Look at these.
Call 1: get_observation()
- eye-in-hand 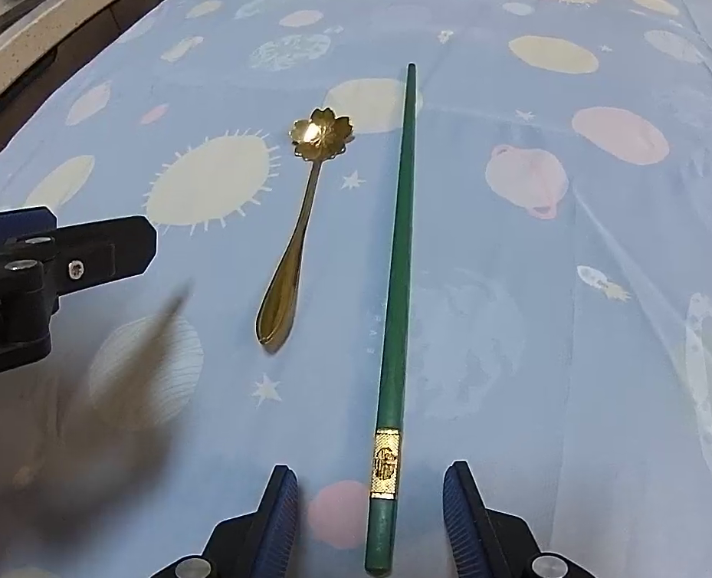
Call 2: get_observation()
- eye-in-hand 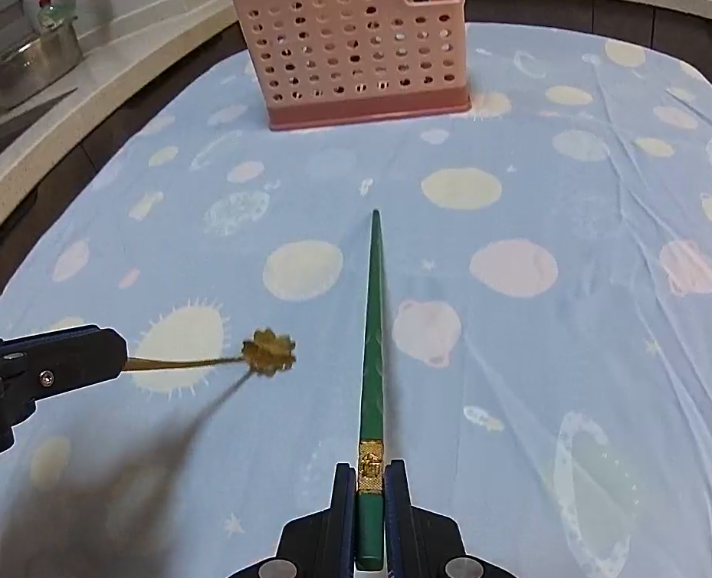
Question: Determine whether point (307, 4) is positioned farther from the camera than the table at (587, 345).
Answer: yes

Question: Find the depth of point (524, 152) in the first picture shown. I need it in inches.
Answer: 7.5

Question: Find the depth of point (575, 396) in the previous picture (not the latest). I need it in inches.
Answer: 5.0

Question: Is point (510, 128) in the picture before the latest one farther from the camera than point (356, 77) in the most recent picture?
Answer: no

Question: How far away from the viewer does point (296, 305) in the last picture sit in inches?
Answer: 10.3

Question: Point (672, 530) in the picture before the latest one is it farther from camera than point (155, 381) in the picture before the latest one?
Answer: no

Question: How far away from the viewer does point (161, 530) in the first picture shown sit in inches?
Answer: 4.8

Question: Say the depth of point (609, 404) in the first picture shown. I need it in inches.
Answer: 4.9

